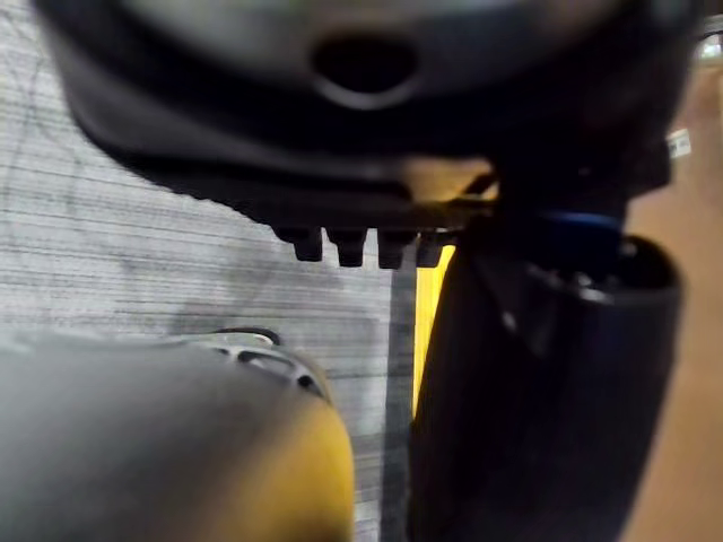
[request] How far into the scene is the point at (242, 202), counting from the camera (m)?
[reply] 0.061
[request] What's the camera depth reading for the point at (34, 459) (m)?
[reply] 0.080
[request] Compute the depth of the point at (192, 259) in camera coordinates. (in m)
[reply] 0.540
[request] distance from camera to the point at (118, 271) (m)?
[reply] 0.506
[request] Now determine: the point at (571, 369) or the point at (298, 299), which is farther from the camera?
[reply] point at (298, 299)
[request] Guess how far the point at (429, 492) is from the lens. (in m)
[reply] 0.060
